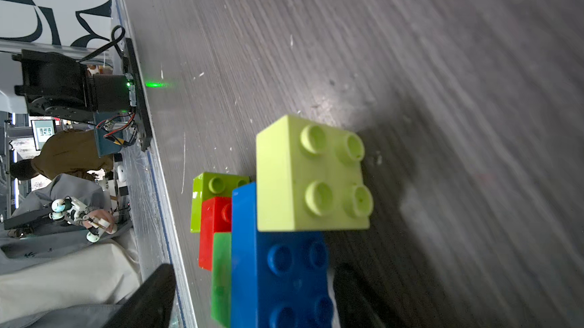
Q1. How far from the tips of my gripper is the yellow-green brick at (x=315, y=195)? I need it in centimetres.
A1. 5.2 centimetres

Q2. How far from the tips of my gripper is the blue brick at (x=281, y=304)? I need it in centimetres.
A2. 2.5 centimetres

